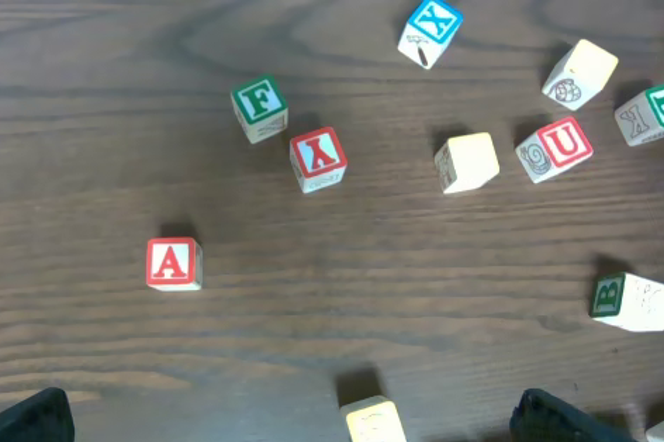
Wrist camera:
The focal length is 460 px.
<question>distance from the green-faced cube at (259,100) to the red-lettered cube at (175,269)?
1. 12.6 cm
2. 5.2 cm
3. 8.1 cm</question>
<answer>1</answer>
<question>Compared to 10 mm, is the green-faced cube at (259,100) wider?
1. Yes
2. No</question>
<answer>1</answer>
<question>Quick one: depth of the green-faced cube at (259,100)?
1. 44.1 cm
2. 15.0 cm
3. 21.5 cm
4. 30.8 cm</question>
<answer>4</answer>
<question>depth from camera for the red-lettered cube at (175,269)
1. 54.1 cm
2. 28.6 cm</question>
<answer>2</answer>
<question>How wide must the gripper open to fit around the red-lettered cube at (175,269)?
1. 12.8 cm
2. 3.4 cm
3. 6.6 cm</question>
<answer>2</answer>
